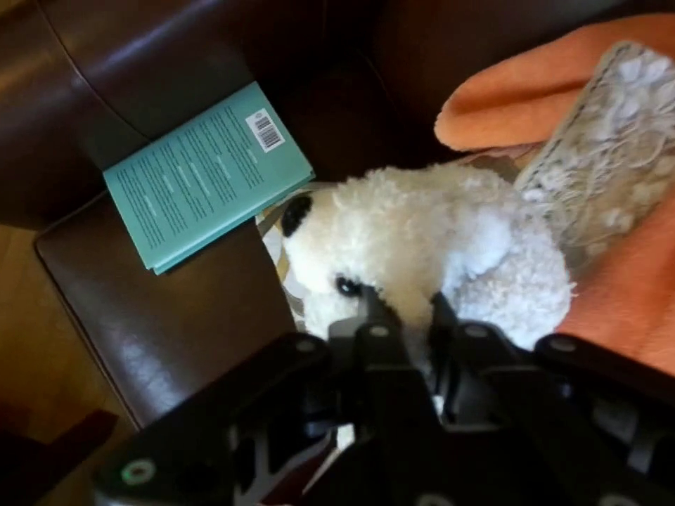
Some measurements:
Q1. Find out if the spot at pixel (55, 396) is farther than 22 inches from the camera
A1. yep

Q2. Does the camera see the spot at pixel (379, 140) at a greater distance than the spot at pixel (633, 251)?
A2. yep

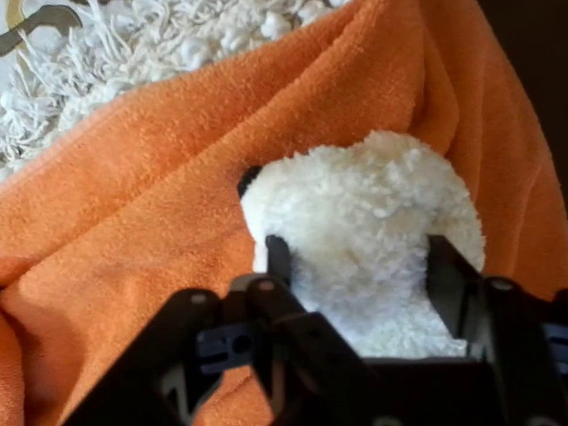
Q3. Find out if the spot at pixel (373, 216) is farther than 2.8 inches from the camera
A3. yep

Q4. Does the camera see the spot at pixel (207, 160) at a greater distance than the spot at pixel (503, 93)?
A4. nope

